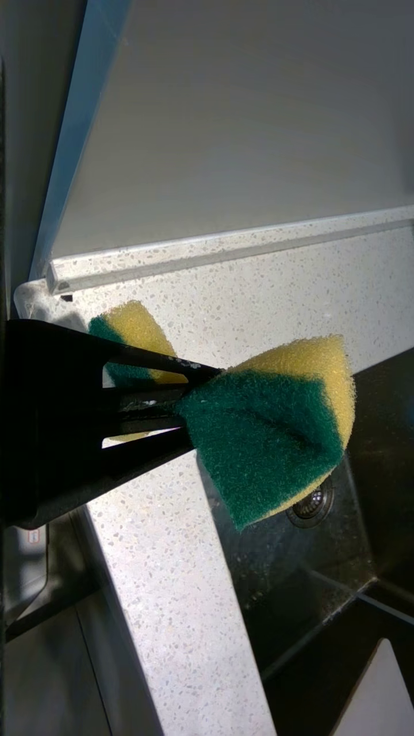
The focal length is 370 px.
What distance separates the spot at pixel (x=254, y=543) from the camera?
Roughly 621 mm.
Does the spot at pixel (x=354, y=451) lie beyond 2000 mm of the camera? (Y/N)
N.
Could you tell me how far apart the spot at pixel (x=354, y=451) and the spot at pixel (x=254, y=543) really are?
That's roughly 261 mm.
